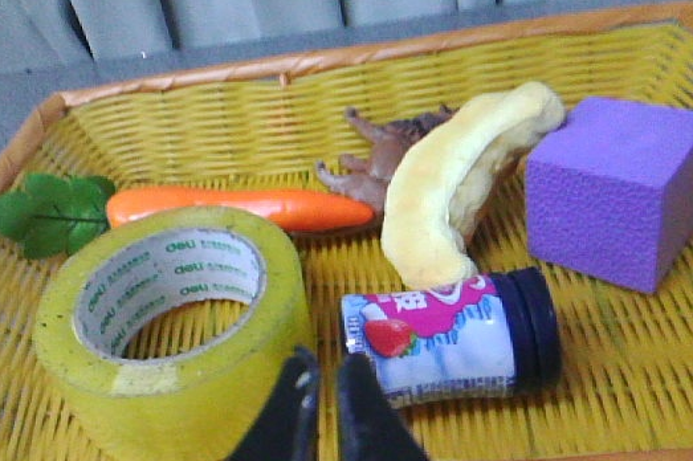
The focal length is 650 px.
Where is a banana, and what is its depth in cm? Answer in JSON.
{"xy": [459, 180], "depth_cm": 31.0}
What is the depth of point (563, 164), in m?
0.280
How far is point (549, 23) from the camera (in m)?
0.378
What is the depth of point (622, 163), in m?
0.272
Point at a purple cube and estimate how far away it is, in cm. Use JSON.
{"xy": [616, 186], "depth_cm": 26.7}
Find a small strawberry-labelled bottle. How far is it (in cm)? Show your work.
Pixel: (453, 335)
Endpoints: (445, 290), (460, 397)
Size in the image = √((460 − 445)² + (397 − 290)²) = 108 px
True size ≈ 4.1 cm
Distance = focal length × true size ÷ size in the image = 650 × 4.1 ÷ 108 = 24.7 cm
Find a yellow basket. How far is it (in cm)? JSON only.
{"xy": [459, 440], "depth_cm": 25.3}
